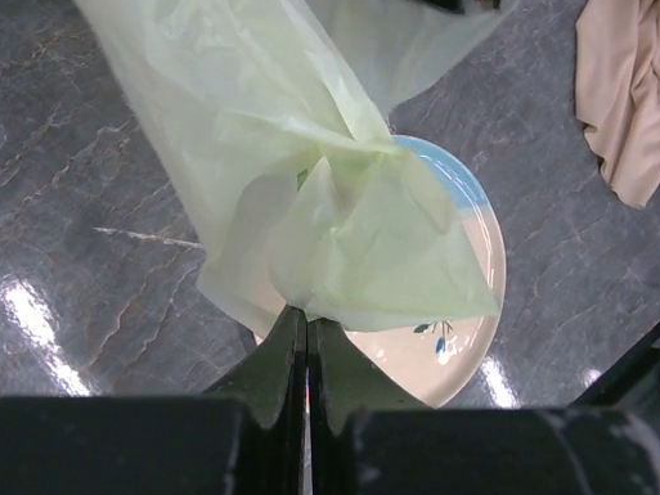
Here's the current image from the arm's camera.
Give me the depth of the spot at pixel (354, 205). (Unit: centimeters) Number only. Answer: 13.1
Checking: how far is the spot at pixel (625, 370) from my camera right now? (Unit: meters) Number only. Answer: 0.507
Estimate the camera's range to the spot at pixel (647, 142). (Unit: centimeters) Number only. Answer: 47.4
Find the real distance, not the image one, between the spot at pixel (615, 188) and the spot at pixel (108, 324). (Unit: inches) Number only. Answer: 17.3
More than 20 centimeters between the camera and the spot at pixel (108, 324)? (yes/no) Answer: yes
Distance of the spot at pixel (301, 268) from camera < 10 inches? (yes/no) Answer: yes
